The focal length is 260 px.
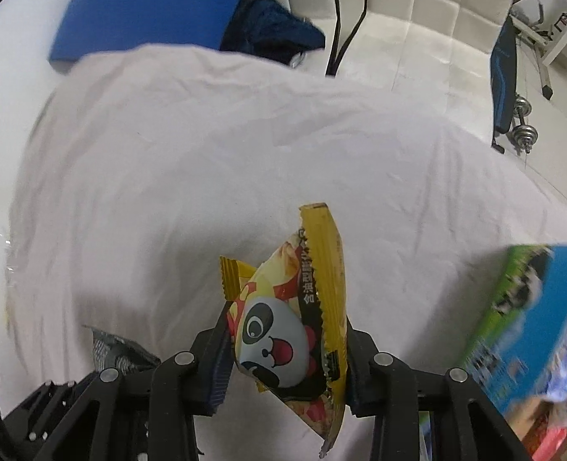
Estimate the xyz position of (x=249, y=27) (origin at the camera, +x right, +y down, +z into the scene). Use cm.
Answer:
(-8.7, -52.8, 51.5)

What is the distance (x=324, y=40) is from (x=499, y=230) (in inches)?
25.36

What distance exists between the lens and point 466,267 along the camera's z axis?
176mm

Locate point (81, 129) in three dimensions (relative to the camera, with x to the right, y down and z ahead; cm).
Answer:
(-30.3, -15.8, 27.9)

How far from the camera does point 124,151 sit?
25.8 centimetres

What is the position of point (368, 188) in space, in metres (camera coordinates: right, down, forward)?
(0.068, -0.035, 0.200)

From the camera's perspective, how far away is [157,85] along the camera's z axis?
0.259m

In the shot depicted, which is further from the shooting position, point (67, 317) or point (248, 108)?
point (67, 317)

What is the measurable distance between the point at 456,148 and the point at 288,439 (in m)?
0.316

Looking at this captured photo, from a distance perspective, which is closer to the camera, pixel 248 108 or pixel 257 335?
pixel 257 335

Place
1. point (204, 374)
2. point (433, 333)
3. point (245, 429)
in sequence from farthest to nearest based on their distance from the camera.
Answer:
point (245, 429), point (433, 333), point (204, 374)

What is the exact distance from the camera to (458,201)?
0.598 feet

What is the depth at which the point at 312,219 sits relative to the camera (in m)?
0.077

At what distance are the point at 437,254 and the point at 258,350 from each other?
171 mm

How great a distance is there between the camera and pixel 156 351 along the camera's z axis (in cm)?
22.7

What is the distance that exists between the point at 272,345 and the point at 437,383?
0.187ft

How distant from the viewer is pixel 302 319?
0.074m

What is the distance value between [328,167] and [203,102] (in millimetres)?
150

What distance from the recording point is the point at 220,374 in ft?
0.249

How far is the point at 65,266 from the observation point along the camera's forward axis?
26.9cm

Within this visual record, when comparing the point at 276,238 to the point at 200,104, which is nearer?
the point at 276,238

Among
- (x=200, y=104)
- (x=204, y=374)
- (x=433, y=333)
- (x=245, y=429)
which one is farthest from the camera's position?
(x=200, y=104)

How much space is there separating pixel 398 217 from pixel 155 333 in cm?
25.6
